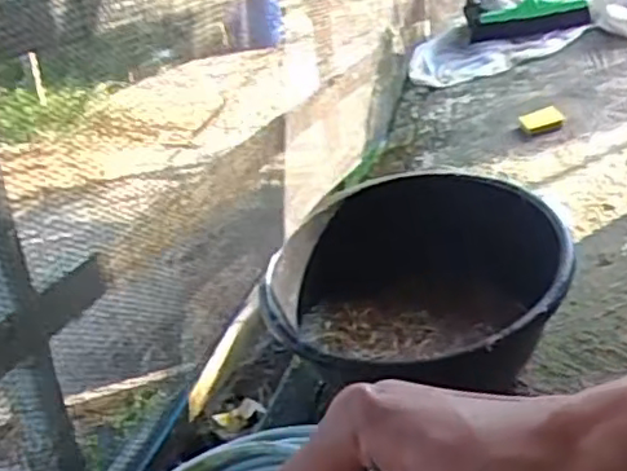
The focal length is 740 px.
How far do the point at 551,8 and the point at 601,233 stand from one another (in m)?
1.270

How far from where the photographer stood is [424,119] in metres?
2.194

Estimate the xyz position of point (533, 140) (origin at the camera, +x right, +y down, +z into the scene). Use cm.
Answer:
(59.7, -25.8, 200.4)

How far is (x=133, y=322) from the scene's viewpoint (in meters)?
1.841

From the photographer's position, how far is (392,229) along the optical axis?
1.496 m

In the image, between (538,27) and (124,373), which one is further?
(538,27)

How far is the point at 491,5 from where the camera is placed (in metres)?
2.660

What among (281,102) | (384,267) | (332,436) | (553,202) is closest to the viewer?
(332,436)

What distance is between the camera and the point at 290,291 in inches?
57.68

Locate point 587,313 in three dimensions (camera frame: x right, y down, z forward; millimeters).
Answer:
(531, 151, 1429)

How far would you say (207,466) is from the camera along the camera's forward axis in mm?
1299

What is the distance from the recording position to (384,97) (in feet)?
8.912

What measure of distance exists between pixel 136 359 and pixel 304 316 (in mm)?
615

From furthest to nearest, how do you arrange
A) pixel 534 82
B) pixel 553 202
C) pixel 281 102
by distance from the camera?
pixel 534 82, pixel 281 102, pixel 553 202

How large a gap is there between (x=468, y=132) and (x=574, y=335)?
34.61 inches

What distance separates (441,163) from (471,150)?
9.3 cm

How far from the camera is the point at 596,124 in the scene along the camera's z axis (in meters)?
1.991

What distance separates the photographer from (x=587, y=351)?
1.357m

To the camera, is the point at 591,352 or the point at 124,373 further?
the point at 124,373

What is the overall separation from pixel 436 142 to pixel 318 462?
1.888 meters

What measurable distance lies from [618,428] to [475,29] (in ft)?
8.393

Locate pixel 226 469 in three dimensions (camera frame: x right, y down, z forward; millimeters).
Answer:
(-151, 409, 1301)

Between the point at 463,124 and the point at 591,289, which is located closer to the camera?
the point at 591,289
